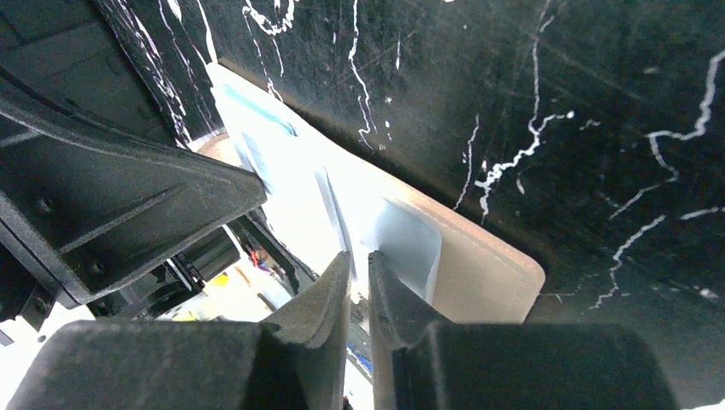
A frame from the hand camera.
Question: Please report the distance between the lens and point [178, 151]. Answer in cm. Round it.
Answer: 15 cm

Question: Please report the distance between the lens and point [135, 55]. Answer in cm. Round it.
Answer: 29 cm

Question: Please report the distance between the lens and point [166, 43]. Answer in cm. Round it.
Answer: 20 cm

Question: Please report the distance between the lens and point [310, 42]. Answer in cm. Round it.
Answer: 10 cm

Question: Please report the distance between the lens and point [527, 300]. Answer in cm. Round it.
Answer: 9 cm

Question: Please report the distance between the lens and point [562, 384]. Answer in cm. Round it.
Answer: 3 cm

